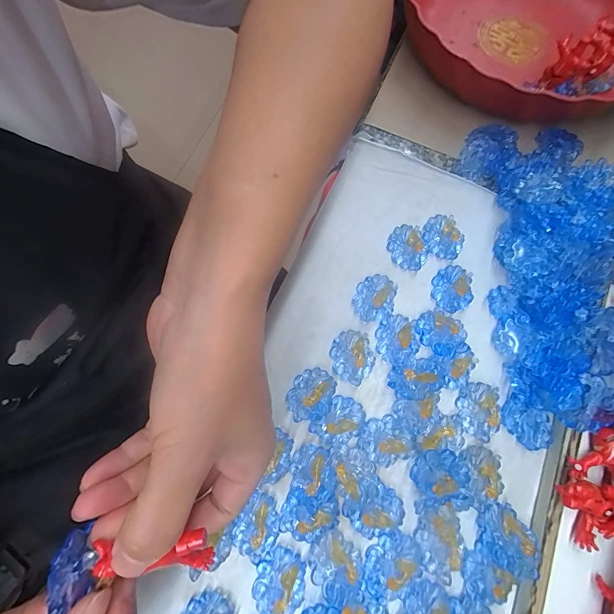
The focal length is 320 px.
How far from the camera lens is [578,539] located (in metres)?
0.189

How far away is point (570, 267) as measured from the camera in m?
0.227

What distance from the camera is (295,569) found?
19.4 centimetres

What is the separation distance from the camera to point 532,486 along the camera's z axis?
0.213 meters

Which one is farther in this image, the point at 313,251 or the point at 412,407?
the point at 313,251

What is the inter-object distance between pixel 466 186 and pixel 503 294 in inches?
3.77

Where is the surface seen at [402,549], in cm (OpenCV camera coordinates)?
(5.9, 15.0, 19.9)

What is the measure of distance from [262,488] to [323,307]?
0.429ft

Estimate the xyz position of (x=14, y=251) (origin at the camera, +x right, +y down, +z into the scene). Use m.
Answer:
(-0.153, -0.029, 0.168)

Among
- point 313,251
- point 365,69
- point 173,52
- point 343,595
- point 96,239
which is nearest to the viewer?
point 365,69

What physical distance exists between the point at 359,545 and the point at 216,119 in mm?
727

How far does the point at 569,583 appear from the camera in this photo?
188mm

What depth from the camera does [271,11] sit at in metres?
0.161

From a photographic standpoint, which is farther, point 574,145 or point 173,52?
point 173,52

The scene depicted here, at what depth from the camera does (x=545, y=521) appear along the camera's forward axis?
0.200 meters

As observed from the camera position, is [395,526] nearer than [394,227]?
Yes

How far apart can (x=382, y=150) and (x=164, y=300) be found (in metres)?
0.235

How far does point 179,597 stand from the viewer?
0.634 feet

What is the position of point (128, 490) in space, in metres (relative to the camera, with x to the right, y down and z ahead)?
(-0.078, 0.080, 0.141)

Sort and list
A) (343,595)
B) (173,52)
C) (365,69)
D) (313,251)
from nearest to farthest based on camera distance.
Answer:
(365,69), (343,595), (313,251), (173,52)

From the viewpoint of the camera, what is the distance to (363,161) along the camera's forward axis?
0.912 feet

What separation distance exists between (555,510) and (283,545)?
0.560ft

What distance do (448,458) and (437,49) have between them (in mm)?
306
